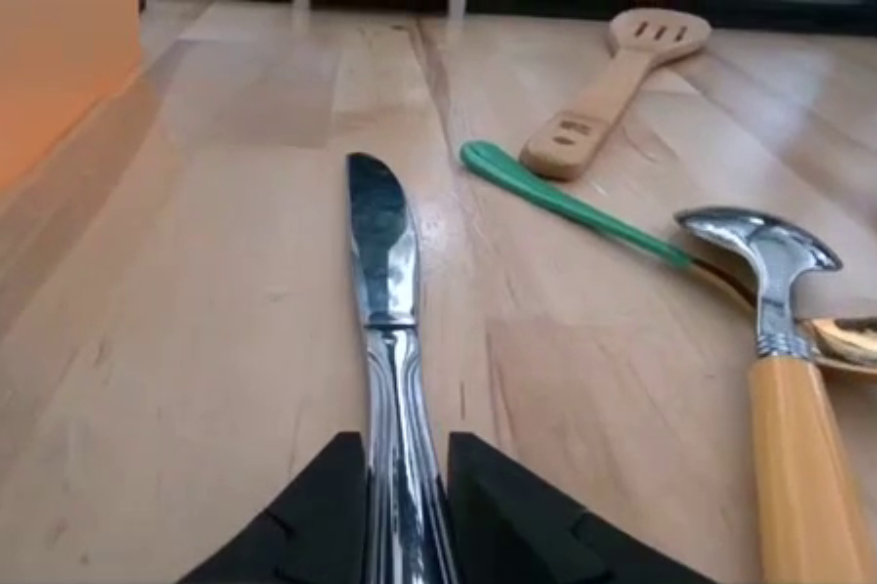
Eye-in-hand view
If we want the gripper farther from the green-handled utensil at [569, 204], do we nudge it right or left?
left
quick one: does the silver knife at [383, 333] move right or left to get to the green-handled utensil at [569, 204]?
right
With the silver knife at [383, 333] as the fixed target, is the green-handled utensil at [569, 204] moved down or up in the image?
down
